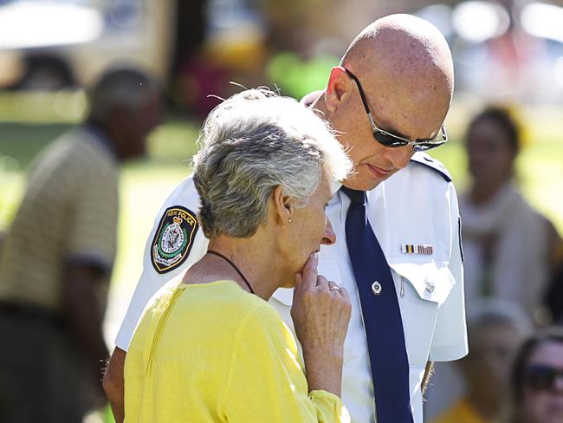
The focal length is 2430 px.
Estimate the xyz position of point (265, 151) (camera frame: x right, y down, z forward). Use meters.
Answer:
(-0.03, -0.13, 5.26)

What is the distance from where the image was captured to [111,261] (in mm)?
10789

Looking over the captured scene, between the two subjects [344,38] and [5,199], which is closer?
[5,199]

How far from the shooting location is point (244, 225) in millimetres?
5320

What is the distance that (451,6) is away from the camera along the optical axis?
4762 cm

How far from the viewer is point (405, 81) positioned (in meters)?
6.29

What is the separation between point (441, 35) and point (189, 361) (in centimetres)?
176

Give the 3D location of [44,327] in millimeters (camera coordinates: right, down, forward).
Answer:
(-1065, 520, 10906)

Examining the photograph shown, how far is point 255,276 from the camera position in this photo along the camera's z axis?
5.41 metres

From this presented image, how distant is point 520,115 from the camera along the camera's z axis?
46.4 ft

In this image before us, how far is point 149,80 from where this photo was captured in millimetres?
12359

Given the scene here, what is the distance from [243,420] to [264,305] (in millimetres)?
274

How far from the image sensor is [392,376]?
6.22 meters

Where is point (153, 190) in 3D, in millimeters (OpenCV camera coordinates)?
(-1468, -244, 27859)

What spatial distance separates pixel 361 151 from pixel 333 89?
0.20 m

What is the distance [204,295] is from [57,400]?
6039mm

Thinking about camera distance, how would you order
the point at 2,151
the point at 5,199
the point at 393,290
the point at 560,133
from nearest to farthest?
the point at 393,290, the point at 5,199, the point at 2,151, the point at 560,133

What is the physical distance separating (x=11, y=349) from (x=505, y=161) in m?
3.62

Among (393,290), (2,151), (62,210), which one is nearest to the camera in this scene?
(393,290)

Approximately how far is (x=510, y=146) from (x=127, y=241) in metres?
10.1

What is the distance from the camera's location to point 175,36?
43.8 metres

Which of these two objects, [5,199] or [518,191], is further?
[5,199]
